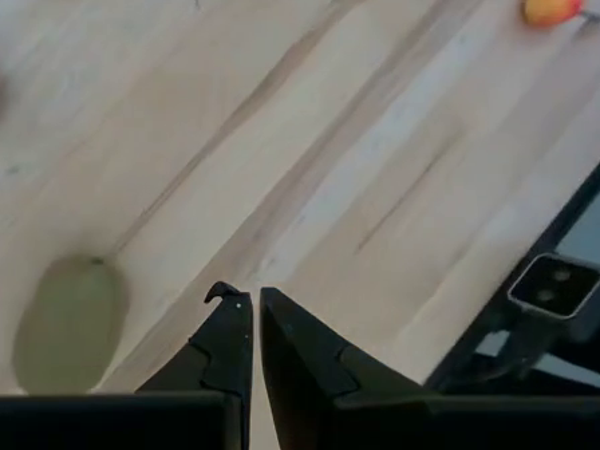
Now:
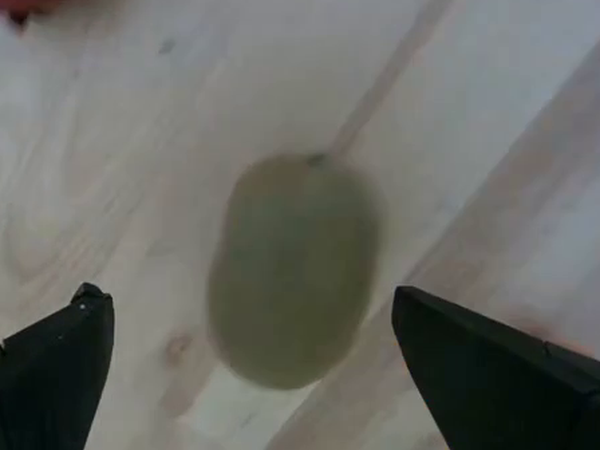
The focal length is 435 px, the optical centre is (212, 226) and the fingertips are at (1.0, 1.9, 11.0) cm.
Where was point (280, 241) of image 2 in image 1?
[66, 310]
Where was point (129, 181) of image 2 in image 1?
out of view
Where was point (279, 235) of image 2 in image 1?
[66, 305]
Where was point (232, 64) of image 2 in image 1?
[53, 192]
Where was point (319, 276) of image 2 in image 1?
[87, 335]
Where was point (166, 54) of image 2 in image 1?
[11, 174]
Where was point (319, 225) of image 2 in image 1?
[92, 302]
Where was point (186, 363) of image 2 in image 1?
out of view
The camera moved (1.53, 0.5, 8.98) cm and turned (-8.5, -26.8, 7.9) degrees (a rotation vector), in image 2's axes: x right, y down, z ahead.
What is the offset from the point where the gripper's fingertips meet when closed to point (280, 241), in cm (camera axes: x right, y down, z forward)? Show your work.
Same point in image 1: (66, 310)
Lens distortion: small
With the camera's turn undone = (66, 310) rotated by (8.5, 26.8, -7.9) degrees = (283, 246)
Disparity in y = 246 - 241 = 5 px, too small to triangulate
Depth ≈ 14.9 cm
Right of the camera = (x - centre x) × depth / focal length = (280 - 212) × 14.9 / 435 = 2.3 cm
Down from the camera = (y - centre y) × depth / focal length = (241 - 226) × 14.9 / 435 = 0.5 cm
Offset = (right, down, depth) - fingertips = (2.3, 0.5, 14.9) - (1.0, 1.9, 11.0) = (1.3, -1.4, 3.9) cm
Would closing now pinch that exact spot? no
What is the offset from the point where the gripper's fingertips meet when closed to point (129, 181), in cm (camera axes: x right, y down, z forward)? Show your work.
Same point in image 1: out of view, so can't triangulate
Depth ≈ 15.2 cm
Right of the camera = (x - centre x) × depth / focal length = (129 - 212) × 15.2 / 435 = -2.9 cm
Down from the camera = (y - centre y) × depth / focal length = (181 - 226) × 15.2 / 435 = -1.6 cm
Offset = (right, down, depth) - fingertips = (-2.9, -1.6, 15.2) - (1.0, 1.9, 11.0) = (-3.9, -3.5, 4.2) cm
Would closing now pinch that exact spot? no
